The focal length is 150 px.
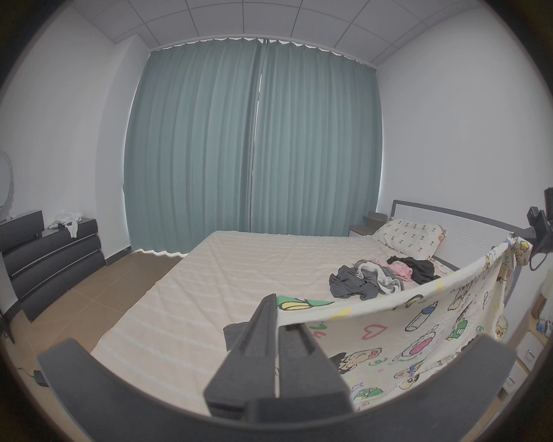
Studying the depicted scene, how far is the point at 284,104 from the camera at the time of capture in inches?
54.88

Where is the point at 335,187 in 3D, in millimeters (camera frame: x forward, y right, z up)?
(1657, 696, 393)

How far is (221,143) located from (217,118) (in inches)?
11.85

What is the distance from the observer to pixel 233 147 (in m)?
1.434

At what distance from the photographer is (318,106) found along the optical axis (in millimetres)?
1437

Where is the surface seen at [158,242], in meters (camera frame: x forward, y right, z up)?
(1.567, -1.471, -0.273)

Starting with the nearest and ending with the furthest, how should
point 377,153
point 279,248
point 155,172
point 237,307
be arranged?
point 237,307
point 279,248
point 155,172
point 377,153

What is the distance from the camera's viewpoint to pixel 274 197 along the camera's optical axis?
1.602m

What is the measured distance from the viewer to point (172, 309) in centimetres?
43.5

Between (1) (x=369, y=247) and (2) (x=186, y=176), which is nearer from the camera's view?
(1) (x=369, y=247)

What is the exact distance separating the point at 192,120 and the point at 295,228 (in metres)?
1.695

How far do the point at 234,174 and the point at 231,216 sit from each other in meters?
0.451

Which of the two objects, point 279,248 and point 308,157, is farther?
point 308,157

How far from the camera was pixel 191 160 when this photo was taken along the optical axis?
4.651 ft

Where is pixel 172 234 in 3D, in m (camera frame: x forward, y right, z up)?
(1.571, -1.234, -0.168)

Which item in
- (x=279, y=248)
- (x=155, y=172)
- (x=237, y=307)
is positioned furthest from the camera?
(x=155, y=172)

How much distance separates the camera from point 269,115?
1404mm

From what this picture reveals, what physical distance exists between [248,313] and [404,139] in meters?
2.156

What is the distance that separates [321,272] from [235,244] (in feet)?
2.209

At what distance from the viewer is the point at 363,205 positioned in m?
1.841

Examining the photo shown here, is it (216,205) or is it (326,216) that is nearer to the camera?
(216,205)

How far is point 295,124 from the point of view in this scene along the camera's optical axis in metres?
1.460

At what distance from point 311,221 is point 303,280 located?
1075 millimetres
